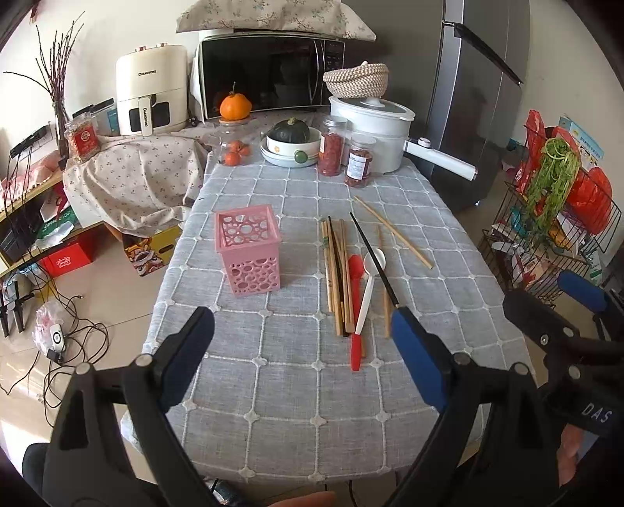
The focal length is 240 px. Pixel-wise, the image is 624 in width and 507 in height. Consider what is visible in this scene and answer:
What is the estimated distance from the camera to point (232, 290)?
312 mm

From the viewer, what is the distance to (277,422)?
7.99 inches

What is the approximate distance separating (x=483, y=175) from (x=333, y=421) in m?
1.25

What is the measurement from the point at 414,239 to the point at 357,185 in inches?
7.61

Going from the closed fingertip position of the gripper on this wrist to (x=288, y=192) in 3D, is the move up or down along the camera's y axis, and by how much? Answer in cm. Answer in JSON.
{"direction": "up", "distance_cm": 15.3}

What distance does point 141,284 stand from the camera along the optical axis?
683 mm

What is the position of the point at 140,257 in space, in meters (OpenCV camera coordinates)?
(-0.527, 0.040, 0.659)

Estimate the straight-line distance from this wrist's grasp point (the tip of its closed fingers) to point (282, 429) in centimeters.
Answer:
17.3

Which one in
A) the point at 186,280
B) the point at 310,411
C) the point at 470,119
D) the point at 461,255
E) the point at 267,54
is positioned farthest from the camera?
the point at 470,119

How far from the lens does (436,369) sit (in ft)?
0.21

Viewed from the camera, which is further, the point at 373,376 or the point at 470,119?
the point at 470,119

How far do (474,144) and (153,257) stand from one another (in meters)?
1.26

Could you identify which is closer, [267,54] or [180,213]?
[267,54]

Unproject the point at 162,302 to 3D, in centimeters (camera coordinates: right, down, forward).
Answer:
(-20.5, 8.3, 30.5)

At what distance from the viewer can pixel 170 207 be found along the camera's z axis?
671 mm

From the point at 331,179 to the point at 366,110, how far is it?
0.627 ft

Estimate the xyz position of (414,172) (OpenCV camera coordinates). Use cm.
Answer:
(33.2, -21.3, 62.5)

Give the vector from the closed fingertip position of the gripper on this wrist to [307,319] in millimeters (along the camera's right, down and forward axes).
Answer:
(8, 62, 174)

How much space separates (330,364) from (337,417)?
67 millimetres

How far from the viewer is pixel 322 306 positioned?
1.051 feet

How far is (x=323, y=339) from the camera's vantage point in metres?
0.28

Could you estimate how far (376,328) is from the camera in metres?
0.29

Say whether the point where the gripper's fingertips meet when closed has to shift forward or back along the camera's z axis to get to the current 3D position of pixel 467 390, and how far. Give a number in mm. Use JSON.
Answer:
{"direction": "back", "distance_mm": 79}

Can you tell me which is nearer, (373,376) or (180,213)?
(373,376)

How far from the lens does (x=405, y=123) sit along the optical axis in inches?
19.47

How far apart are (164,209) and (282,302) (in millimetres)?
561

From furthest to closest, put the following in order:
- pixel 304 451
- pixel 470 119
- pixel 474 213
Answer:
pixel 474 213, pixel 470 119, pixel 304 451
